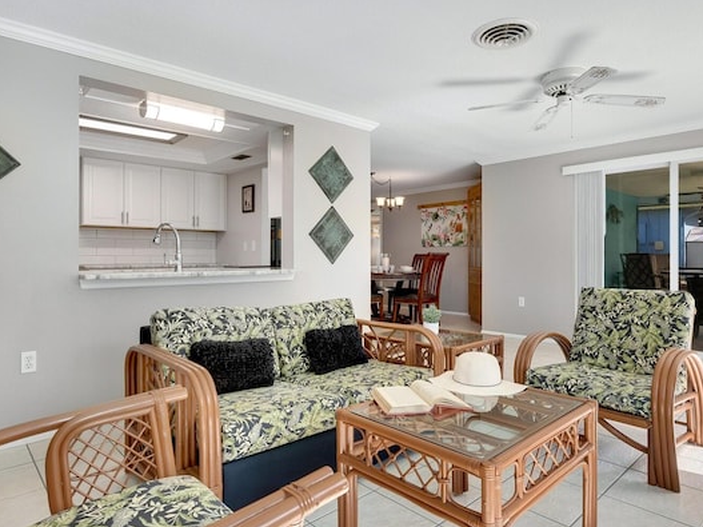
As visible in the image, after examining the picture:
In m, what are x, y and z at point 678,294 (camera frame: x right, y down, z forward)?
(1.91, 0.18, 2.59)

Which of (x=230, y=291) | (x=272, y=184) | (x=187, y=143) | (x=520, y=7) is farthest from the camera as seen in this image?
(x=187, y=143)

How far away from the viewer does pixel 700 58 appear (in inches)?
114

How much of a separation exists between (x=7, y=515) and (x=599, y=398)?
2659 millimetres

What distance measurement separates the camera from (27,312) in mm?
2594

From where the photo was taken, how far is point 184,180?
230 inches

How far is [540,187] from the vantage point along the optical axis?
5438 mm

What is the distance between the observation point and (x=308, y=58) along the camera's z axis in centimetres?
292

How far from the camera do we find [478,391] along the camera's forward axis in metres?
1.74

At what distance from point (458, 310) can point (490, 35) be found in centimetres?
595

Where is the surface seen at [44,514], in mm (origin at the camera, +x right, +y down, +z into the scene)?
(-1254, 1024, 1875)

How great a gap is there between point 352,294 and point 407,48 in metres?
2.24

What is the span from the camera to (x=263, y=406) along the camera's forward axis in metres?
1.90

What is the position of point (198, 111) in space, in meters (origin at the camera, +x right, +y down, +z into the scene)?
(-1.15, -1.14, 3.33)

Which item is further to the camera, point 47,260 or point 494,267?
point 494,267

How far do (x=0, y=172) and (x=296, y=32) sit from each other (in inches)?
72.4

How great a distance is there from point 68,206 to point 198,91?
1196 millimetres

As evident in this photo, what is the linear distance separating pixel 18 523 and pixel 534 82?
12.7 feet

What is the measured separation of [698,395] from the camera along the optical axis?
235cm

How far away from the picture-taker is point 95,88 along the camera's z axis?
305 centimetres

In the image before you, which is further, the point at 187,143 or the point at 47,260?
the point at 187,143

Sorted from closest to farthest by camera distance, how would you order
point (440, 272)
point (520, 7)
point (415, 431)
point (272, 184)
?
point (415, 431), point (520, 7), point (272, 184), point (440, 272)
